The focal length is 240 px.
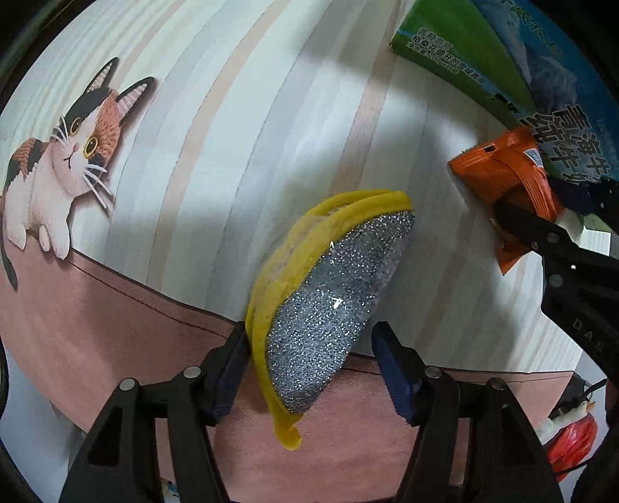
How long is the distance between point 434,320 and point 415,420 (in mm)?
79

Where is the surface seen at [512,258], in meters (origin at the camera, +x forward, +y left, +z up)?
(0.114, -0.135, 0.004)

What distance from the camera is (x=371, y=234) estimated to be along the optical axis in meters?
0.093

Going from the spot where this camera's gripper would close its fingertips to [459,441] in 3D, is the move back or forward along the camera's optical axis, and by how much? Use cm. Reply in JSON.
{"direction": "forward", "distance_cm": 2.5}

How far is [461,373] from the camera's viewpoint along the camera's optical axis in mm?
137

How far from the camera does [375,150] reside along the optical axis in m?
0.109

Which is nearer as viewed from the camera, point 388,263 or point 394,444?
point 388,263

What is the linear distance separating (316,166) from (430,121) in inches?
3.05

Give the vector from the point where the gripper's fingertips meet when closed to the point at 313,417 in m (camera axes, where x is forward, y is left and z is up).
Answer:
(0.001, -0.003, -0.064)

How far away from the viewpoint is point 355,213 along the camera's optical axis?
0.093 meters

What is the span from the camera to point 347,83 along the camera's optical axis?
0.333ft

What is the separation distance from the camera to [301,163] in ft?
0.354

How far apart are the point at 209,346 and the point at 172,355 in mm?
28

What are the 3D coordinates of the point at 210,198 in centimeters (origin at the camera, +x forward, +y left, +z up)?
(10.6, 4.8, 3.2)

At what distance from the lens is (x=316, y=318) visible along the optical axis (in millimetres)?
97

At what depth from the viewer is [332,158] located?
0.355 ft

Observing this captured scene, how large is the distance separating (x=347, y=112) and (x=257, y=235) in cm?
8.0

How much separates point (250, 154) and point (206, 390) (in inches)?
4.07

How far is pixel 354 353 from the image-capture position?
0.128 m

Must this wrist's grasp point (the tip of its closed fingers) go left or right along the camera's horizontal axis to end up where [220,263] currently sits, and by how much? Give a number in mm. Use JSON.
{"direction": "left", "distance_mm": 43}

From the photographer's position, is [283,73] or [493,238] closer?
[283,73]

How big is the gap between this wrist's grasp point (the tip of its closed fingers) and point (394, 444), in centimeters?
13.5

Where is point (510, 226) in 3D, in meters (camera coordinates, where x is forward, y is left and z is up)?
(0.110, -0.128, 0.024)

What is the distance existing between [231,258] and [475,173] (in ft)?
0.474
